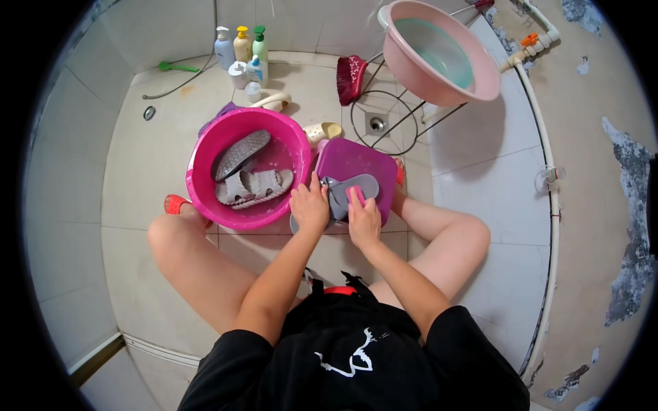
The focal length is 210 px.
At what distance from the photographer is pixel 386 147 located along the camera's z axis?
3.071ft

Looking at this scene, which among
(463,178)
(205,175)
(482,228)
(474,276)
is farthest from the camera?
(463,178)

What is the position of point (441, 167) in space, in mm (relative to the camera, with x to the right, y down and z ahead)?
(480, -193, 946)

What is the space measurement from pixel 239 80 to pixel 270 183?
1.707 feet

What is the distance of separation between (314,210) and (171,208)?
24.07 inches

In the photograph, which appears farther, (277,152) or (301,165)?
(277,152)

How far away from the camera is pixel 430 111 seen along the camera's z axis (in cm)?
100.6

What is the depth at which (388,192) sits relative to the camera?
1.999 feet

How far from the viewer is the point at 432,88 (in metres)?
0.397

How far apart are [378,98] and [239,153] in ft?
2.378

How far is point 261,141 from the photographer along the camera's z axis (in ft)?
2.293

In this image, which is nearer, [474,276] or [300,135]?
[300,135]

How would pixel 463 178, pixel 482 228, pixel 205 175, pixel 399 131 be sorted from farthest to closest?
pixel 399 131 > pixel 463 178 > pixel 205 175 > pixel 482 228

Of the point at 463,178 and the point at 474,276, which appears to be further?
the point at 463,178

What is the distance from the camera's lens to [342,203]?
1.778 ft

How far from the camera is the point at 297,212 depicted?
0.507m

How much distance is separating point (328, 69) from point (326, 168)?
2.185ft

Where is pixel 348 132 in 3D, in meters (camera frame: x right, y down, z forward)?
(0.021, -0.331, 0.903)

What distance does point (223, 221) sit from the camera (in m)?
0.555

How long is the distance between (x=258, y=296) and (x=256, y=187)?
44.2 centimetres

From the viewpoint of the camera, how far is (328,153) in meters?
0.585

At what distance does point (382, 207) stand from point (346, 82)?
0.674 meters

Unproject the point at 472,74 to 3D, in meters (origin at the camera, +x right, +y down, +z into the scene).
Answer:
(0.401, -0.412, 0.468)
